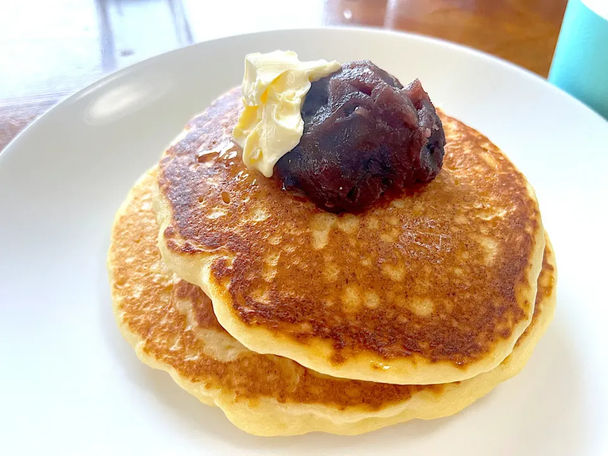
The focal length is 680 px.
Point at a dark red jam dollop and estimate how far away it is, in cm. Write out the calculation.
Pixel: (362, 139)
Edges: (282, 180), (432, 103)
Size in pixels = √((432 − 282)² + (180 − 103)²) = 169 px
Real size ≈ 4.9 cm
Depth = focal length × real size / size in pixels = 680 × 4.9 / 169 = 19.7 cm
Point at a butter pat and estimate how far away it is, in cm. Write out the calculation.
Pixel: (274, 105)
Edges: (251, 167), (293, 52)
Size in pixels = √((293 − 251)² + (167 − 52)²) = 122 px
Real size ≈ 3.7 cm
Depth = focal length × real size / size in pixels = 680 × 3.7 / 122 = 20.6 cm
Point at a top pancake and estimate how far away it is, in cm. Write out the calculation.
Pixel: (361, 263)
Edges: (159, 222), (532, 292)
Size in pixels = √((532 − 159)² + (292 − 222)²) = 380 px
Real size ≈ 11.0 cm
Depth = focal length × real size / size in pixels = 680 × 11.0 / 380 = 19.7 cm
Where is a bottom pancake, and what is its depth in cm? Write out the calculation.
Pixel: (257, 376)
Edges: (114, 306), (472, 401)
Size in pixels = √((472 − 114)² + (401 − 306)²) = 370 px
Real size ≈ 10.9 cm
Depth = focal length × real size / size in pixels = 680 × 10.9 / 370 = 20.0 cm
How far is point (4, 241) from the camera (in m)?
0.229
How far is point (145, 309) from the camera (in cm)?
21.5
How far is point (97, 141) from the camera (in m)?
0.272
